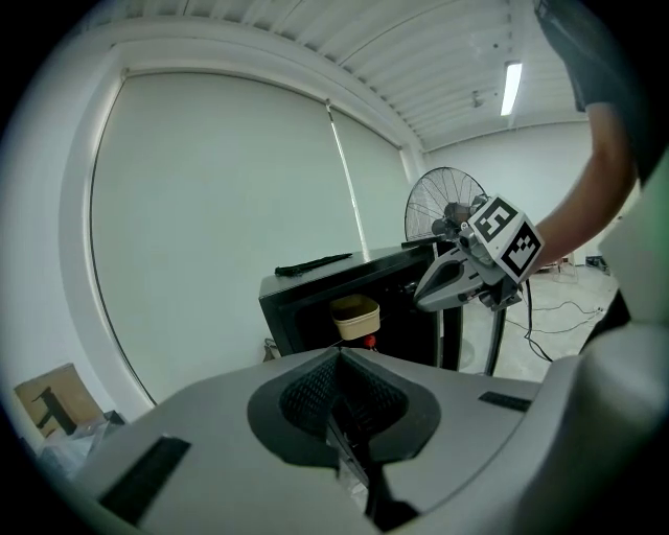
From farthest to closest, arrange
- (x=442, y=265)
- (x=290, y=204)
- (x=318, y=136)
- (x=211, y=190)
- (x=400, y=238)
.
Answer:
(x=400, y=238) → (x=318, y=136) → (x=290, y=204) → (x=211, y=190) → (x=442, y=265)

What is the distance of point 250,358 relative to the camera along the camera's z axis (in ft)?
2.495

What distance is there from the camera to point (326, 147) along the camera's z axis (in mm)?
1239

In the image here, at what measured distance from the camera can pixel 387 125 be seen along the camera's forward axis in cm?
192.2

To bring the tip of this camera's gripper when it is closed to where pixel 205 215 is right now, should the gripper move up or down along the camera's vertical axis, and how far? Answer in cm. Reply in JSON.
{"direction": "up", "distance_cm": 32.7}

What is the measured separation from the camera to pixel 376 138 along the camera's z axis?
192.4 centimetres

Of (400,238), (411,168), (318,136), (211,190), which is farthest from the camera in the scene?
(411,168)

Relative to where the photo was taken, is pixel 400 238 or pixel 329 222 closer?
pixel 329 222

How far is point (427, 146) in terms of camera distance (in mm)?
2756

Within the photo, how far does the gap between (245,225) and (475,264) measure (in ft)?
3.207

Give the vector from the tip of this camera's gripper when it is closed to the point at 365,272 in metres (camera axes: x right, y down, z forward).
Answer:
(0.037, -0.047, 0.140)

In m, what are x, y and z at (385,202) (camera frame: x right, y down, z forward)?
(0.589, -0.816, 1.810)

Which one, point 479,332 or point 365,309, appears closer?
point 365,309

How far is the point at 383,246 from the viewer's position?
66.80 inches

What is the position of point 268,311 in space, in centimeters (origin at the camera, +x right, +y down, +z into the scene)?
(-9.0, 5.7, 19.3)

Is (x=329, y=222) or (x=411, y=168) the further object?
(x=411, y=168)

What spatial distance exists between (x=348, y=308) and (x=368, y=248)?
114.3 cm

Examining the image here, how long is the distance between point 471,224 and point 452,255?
0.061 meters

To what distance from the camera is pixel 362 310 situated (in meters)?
0.432

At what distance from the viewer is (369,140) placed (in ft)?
5.761

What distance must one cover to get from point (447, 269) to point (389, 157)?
8.648 ft

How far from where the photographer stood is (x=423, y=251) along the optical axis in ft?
1.076

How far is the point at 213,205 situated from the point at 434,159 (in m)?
4.179

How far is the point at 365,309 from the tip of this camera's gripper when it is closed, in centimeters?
32.9

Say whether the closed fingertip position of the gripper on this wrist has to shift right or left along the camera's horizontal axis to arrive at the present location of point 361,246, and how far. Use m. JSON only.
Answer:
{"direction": "right", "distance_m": 0.216}

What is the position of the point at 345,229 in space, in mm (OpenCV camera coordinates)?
(71, -337, 1332)

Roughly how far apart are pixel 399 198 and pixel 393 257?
2.253 m
